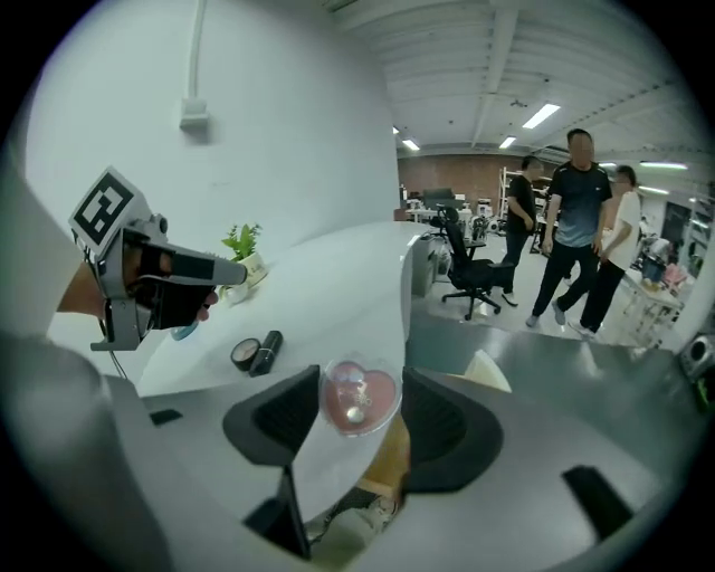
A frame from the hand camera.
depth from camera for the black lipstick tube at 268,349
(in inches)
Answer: Around 8 in.
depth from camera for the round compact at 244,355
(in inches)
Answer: Around 8 in.
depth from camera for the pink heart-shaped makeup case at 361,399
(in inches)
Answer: Around 3 in.
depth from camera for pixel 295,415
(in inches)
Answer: Around 3 in.
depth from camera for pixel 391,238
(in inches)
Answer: Around 25 in.
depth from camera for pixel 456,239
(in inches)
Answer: Around 52 in.
